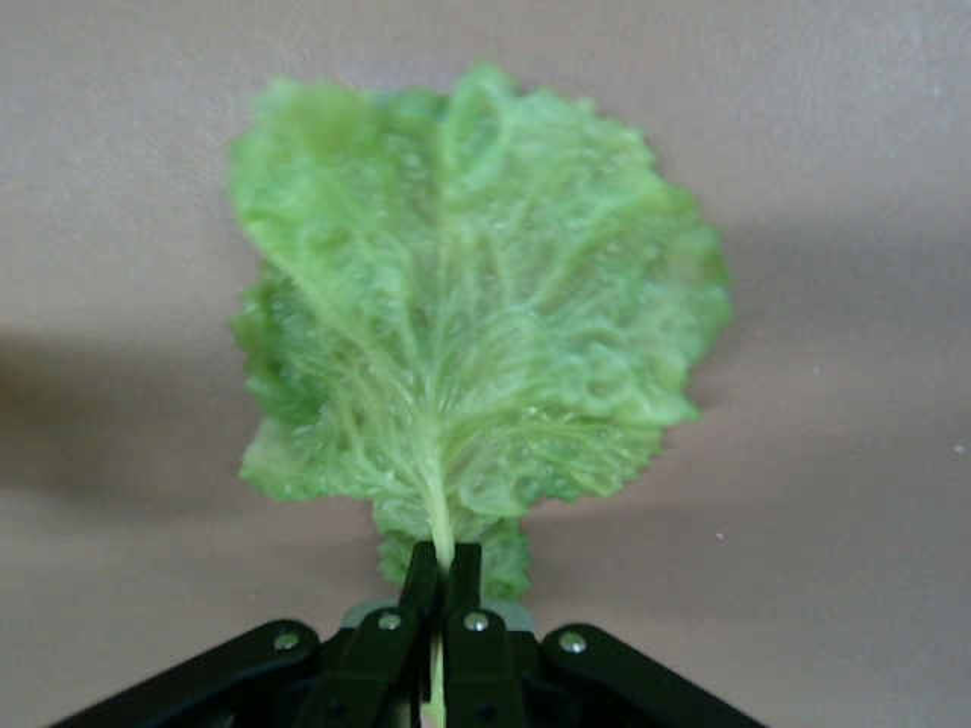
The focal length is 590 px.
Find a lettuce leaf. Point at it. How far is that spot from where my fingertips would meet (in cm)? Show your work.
Where the fingertips would meet: at (450, 580), depth ≈ 16.4 cm
Lettuce leaf: at (471, 304), depth ≈ 13.9 cm
Ahead = object depth − fingertip depth = 13.9 − 16.4 = -2.5 cm
Right of the fingertips ≈ 0.7 cm
Down from the fingertips ≈ -7.4 cm
Distance = √(ahead² + right² + down²) = √((-2.5)² + 0.7² + (-7.4)²) = 7.8 cm
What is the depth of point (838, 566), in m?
0.158
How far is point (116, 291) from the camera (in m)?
0.156
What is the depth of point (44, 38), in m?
0.142
